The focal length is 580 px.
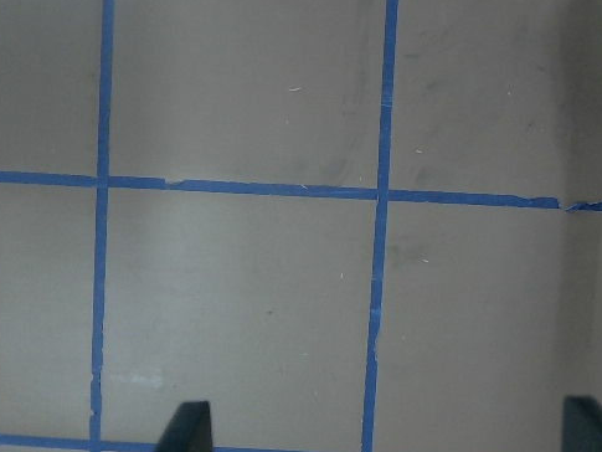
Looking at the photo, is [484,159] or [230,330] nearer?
[484,159]

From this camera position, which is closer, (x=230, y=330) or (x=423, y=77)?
(x=423, y=77)

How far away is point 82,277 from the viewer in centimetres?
52.4

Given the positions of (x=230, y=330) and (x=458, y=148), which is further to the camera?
(x=230, y=330)

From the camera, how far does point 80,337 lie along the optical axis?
53.0 centimetres

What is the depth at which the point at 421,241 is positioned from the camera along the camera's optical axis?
0.497 m

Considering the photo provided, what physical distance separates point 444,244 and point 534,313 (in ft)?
0.328

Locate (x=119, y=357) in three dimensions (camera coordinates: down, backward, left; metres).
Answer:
(0.116, -0.529, 0.161)

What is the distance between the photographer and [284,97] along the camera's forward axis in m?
0.494

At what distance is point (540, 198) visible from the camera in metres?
0.485

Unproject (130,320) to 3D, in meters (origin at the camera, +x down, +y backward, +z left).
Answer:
(0.084, -0.525, 0.150)

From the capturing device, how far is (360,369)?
51.3cm

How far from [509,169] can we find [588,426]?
0.388 m

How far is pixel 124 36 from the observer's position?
1.639 feet

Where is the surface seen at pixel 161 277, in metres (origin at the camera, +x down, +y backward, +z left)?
(0.045, -0.519, 0.122)

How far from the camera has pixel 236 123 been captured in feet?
1.640

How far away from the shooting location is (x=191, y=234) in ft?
1.682

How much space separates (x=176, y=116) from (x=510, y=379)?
1.222ft

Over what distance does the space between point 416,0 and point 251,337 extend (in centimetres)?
32.4

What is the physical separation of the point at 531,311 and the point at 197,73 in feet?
1.168

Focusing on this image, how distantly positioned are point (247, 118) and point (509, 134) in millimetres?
226
